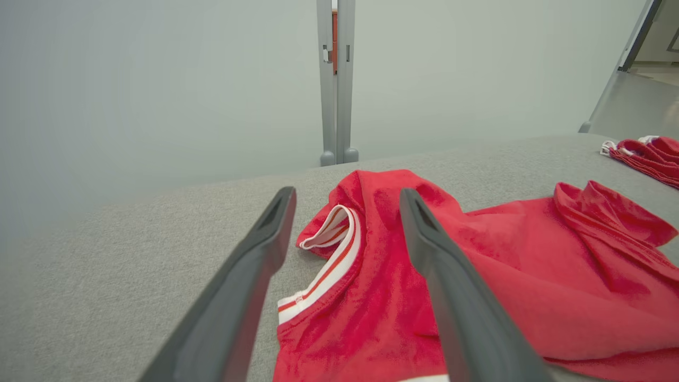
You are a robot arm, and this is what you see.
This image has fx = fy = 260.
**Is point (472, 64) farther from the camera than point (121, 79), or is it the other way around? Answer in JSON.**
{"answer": "point (472, 64)"}

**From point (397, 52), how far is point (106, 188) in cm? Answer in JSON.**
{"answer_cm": 77.1}

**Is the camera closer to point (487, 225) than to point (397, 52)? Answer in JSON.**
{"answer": true}

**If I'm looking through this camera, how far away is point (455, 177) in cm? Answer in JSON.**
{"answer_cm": 36.8}

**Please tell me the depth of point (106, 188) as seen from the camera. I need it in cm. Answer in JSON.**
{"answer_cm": 59.9}

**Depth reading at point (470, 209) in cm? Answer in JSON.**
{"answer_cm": 30.5}

